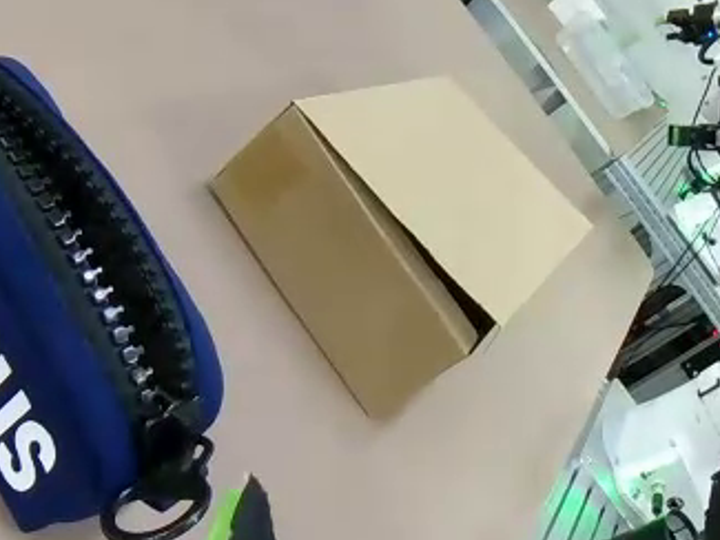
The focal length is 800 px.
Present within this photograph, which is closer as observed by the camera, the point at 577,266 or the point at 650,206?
the point at 577,266

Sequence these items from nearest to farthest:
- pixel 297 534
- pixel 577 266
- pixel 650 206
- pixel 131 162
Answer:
pixel 297 534
pixel 131 162
pixel 577 266
pixel 650 206

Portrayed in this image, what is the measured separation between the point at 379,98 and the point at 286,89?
13.1 cm

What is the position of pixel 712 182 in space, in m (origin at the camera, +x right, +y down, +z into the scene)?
(0.935, -0.233, 1.989)

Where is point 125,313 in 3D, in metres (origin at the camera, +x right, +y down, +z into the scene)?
(-0.087, 0.016, 0.287)

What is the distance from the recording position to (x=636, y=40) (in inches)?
126.04

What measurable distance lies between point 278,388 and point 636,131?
6.276ft

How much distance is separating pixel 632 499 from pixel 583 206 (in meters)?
0.377

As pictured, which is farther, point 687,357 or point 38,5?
point 687,357

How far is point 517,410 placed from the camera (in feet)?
2.065

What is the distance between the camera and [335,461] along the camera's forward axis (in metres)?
0.462

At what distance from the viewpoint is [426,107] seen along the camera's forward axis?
59.1 centimetres

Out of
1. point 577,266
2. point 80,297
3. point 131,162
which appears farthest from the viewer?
point 577,266

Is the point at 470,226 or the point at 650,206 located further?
the point at 650,206

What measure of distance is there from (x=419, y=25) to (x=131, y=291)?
28.73 inches

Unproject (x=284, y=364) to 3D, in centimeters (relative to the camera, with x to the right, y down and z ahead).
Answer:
(-4.5, 5.6, 47.6)

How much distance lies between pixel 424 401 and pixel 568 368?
230mm

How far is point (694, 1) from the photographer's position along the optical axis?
303.2 cm

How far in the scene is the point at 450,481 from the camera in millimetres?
524

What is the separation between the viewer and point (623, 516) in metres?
0.921

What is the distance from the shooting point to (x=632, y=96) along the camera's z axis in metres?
2.210

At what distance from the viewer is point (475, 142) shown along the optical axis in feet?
1.991

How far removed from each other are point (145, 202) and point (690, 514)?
0.808 metres
